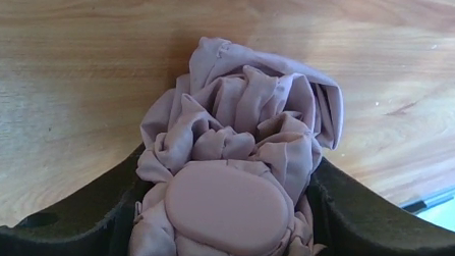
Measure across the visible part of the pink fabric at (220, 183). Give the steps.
Physical span ≈ 3.6 cm
Edge pixels: (140, 176), (303, 192)
Span in pixels = sqrt((303 - 140)^2 + (192 - 176)^2) = 164 px
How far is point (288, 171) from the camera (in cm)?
9.7
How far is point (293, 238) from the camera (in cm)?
8.8
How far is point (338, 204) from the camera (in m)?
0.085
